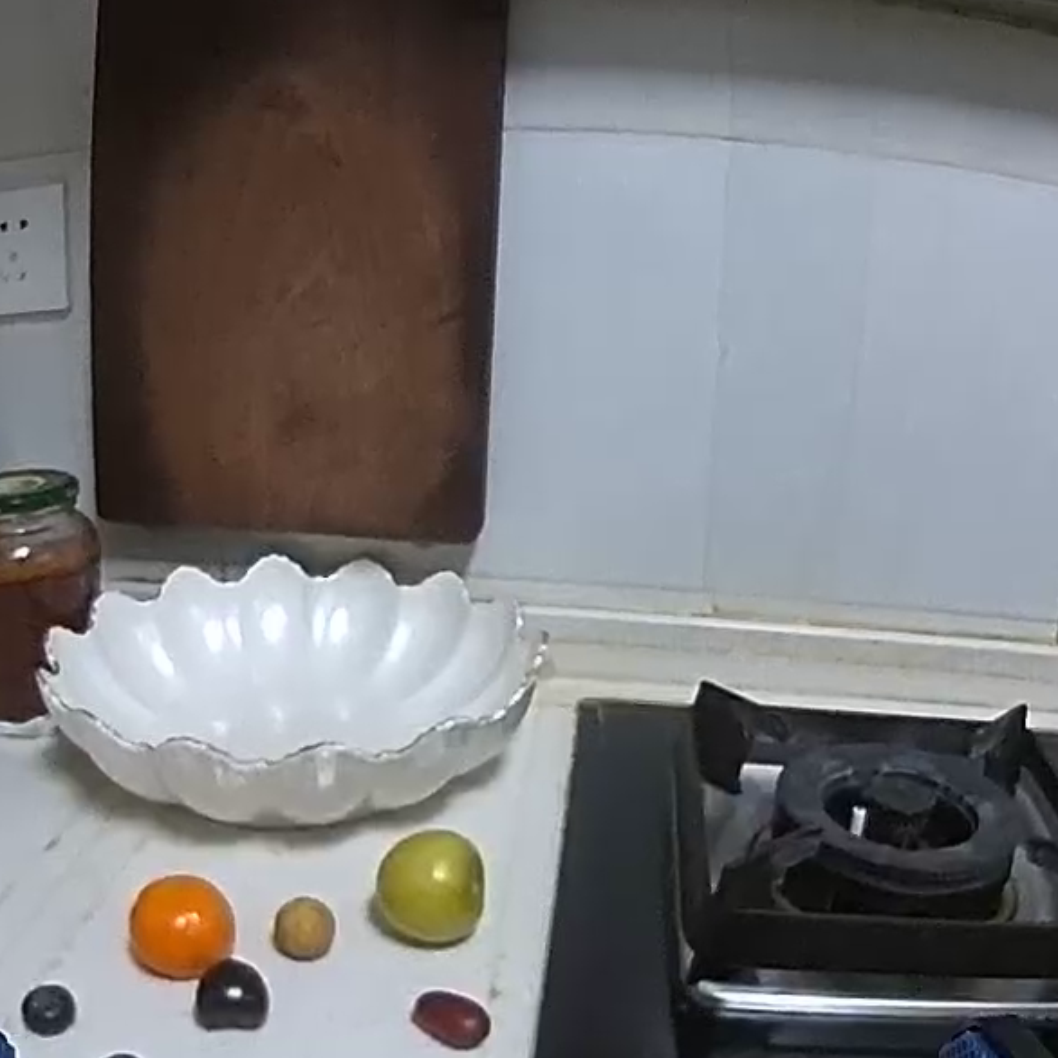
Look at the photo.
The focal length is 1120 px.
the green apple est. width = 4.7cm
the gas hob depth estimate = 45.6cm
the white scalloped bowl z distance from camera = 69.9cm
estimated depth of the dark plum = 41.6cm
